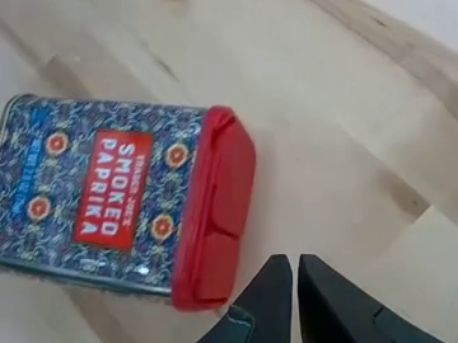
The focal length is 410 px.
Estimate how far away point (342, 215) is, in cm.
15.9
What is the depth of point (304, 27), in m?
0.178
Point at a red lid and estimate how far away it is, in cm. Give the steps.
Pixel: (216, 208)
Opposite edges: (197, 309), (235, 114)
Span in the image = √((235 - 197)² + (309 - 114)²) = 199 px
Physical span ≈ 6.5 cm
Depth = focal length × physical span / span in the image = 410 × 6.5 / 199 = 13.4 cm
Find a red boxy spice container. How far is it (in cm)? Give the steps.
Pixel: (115, 202)
Opposite edges: (96, 285), (134, 102)
Span in the image = √((134 - 96)² + (285 - 102)²) = 187 px
Physical span ≈ 6.0 cm
Depth = focal length × physical span / span in the image = 410 × 6.0 / 187 = 13.2 cm
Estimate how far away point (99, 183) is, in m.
0.132
